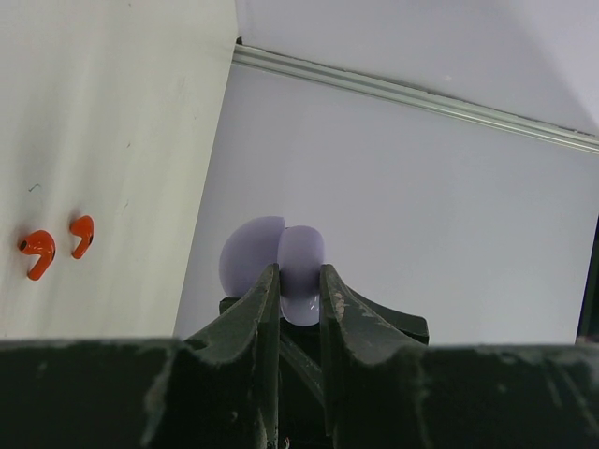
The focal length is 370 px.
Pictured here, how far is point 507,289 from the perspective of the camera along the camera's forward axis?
83.1 cm

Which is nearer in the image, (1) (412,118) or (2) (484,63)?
(2) (484,63)

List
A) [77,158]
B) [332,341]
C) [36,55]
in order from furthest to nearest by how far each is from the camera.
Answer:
[77,158], [36,55], [332,341]

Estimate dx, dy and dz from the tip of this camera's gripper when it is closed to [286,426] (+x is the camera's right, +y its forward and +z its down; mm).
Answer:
(-6, 24, 78)

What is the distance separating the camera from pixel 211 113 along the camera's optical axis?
0.631m

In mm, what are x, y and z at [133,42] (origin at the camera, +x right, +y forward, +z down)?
(-135, 283, -142)

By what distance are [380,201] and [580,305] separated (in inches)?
21.45

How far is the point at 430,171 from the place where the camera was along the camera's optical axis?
816 millimetres

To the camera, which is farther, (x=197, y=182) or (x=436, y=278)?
(x=436, y=278)

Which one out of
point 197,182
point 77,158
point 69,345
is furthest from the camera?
point 197,182

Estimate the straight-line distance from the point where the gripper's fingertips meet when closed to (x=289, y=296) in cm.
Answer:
1.3

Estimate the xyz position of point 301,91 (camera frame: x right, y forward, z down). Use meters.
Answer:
(-0.008, 0.790, -0.287)

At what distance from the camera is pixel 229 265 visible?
16.8cm

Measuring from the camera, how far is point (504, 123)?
82.7 centimetres

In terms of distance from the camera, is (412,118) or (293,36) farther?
(412,118)

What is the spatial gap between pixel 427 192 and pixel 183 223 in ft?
1.716

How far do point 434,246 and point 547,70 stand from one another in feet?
1.291

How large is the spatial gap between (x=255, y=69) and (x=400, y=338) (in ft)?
2.606

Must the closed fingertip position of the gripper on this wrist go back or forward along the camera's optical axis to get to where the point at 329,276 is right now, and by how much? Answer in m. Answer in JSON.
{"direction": "back", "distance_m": 0.022}

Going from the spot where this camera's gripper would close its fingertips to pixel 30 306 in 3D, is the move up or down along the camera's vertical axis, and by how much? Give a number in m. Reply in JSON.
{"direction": "down", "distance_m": 0.031}

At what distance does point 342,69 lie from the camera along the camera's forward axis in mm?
781

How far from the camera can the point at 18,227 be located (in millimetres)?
194

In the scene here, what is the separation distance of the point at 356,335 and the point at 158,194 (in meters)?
0.400

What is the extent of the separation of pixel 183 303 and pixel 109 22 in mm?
602

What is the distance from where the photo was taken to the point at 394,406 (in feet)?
0.137

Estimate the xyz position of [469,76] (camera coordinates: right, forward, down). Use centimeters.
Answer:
(32.3, 71.2, -29.0)

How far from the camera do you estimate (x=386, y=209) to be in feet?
2.634
